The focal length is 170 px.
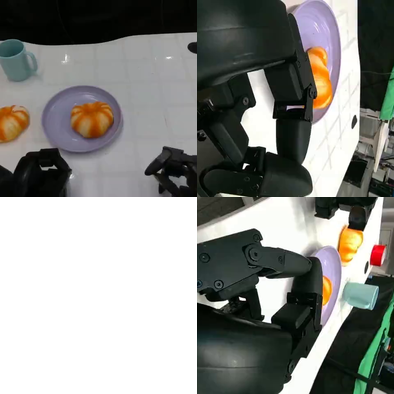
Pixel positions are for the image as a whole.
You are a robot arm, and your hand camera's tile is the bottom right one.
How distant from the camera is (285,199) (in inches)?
9.71

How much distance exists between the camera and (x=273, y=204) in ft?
0.755

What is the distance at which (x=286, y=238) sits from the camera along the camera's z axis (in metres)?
0.271

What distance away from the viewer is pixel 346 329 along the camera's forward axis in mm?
1020

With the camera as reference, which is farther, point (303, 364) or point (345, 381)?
point (345, 381)

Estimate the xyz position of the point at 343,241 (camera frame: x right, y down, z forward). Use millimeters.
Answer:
(120, -134, 432)

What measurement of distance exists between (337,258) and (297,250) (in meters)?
0.134

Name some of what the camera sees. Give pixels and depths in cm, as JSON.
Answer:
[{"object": "plate", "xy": [333, 262], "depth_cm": 41.0}]

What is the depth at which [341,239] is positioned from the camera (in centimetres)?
43.6

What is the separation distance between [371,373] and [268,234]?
3.715 feet

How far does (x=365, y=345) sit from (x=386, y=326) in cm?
30.2

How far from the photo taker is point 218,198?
0.997 metres

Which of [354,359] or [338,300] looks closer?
[338,300]

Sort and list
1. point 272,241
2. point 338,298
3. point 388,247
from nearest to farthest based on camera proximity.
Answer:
point 272,241
point 338,298
point 388,247

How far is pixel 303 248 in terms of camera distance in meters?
0.317

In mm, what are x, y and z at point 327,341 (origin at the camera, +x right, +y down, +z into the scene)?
(108, 156, 579)

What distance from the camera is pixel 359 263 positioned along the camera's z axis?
648mm

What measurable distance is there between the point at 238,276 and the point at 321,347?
1.647 ft
